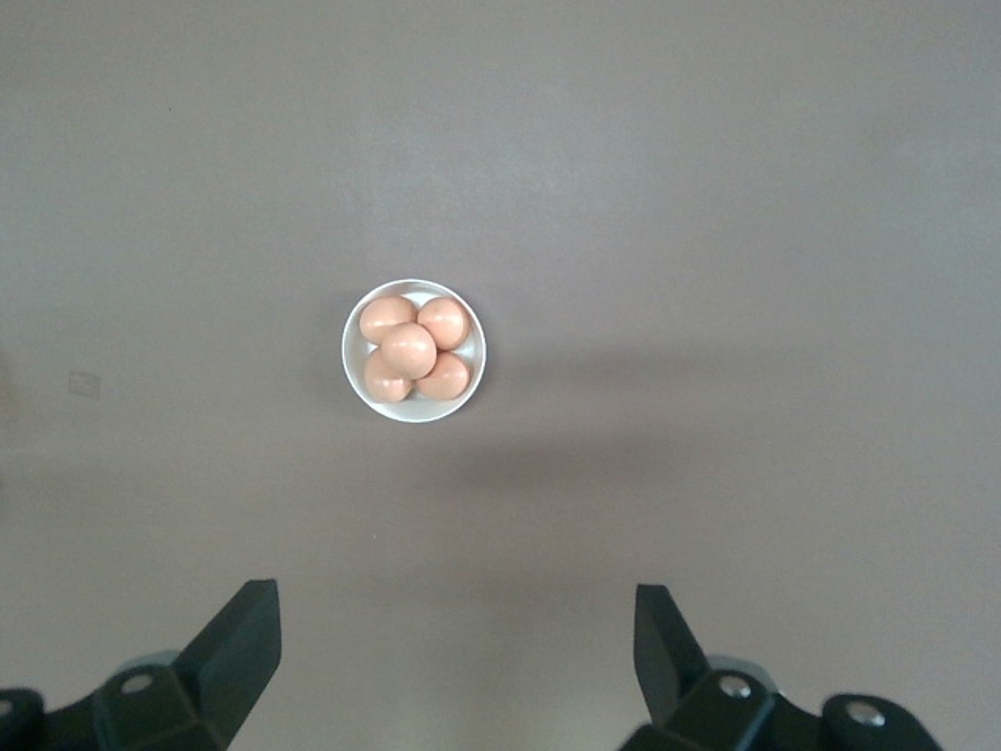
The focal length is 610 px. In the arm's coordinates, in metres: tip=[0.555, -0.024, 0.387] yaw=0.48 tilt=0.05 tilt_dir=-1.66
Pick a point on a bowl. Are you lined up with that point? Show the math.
Bowl: at (415, 407)
Where the gripper would land: (500, 374)
Offset right in the picture ≈ -0.073 m
Offset up in the picture ≈ -0.024 m
Picture right, in the arm's axes = (cos(yaw), sin(yaw)) = (cos(0.48), sin(0.48)) = (0.887, 0.462)
Picture up, in the arm's axes = (-sin(yaw), cos(yaw)) = (-0.462, 0.887)
Move = offset right × picture right + offset up × picture up = -0.073 × (0.887, 0.462) + (-0.024) × (-0.462, 0.887) = (-0.054, -0.055) m
Goal = tip + move = (0.555, -0.024) + (-0.054, -0.055) = (0.501, -0.079) m
Distance to move = √((-0.054)² + (-0.055)²) = 0.077 m
Lined up (within 0.02 m)? 0.077 ≥ 0.02, so no
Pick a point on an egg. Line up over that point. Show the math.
Egg: at (391, 312)
Where the gripper would land: (500, 374)
Offset right in the picture ≈ -0.088 m
Offset up in the picture ≈ 0.059 m
Picture right, in the arm's axes = (cos(yaw), sin(yaw)) = (cos(0.48), sin(0.48)) = (0.887, 0.462)
Picture up, in the arm's axes = (-sin(yaw), cos(yaw)) = (-0.462, 0.887)
Move = offset right × picture right + offset up × picture up = -0.088 × (0.887, 0.462) + 0.059 × (-0.462, 0.887) = (-0.105, 0.012) m
Goal = tip + move = (0.555, -0.024) + (-0.105, 0.012) = (0.450, -0.012) m
Distance to move = √((-0.105)² + 0.012²) = 0.106 m
Lined up already (within 0.02 m)? 0.106 ≥ 0.02, so no
